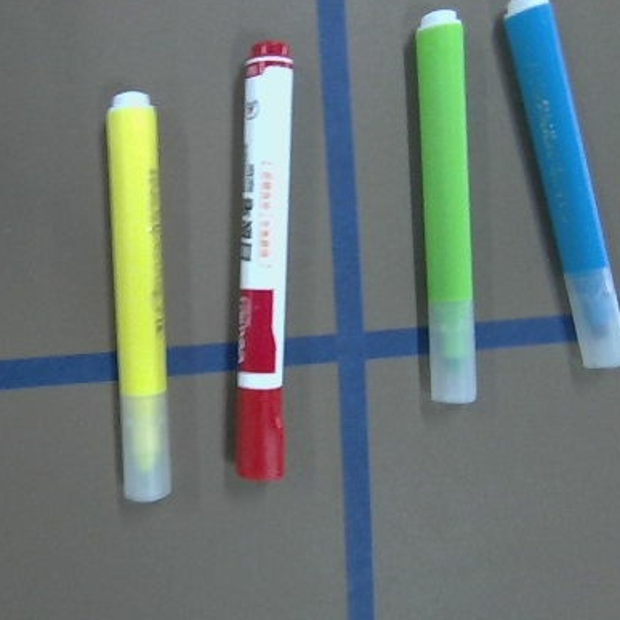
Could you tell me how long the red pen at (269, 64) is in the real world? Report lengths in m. Roughly 0.14 metres.
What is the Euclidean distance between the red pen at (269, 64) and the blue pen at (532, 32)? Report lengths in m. About 0.09 metres.
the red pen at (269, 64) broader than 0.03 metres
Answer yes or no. no
